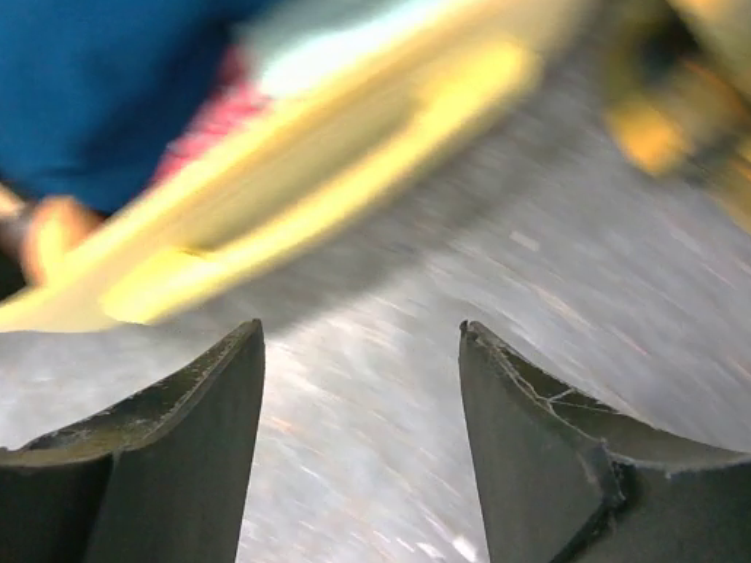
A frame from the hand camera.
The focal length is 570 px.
Input: In an unaltered print of this photo, which half, right or left, should you tell a friend to check for the part of the cloth at (67, 35)?
Output: left
Input: If you guide a person facing the camera toward the cloth at (67, 35) by clock directions, with 12 straight ahead, is it closer to 3 o'clock or 9 o'clock?
Output: 3 o'clock
